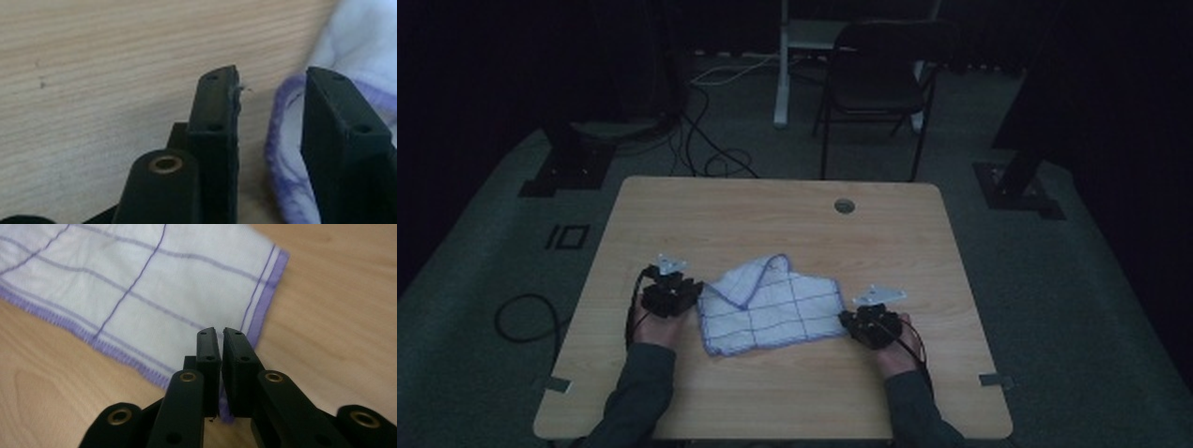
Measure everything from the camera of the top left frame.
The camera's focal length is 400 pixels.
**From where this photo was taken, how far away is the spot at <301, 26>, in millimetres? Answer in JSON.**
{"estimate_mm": 152}

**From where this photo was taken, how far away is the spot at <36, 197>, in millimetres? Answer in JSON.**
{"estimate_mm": 126}

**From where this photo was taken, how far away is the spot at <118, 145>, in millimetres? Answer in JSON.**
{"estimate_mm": 133}

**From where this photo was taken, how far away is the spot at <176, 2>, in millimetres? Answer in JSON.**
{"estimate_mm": 157}

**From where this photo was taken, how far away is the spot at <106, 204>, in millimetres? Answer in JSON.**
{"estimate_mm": 125}

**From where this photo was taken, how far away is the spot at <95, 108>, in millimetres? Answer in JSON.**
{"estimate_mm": 138}

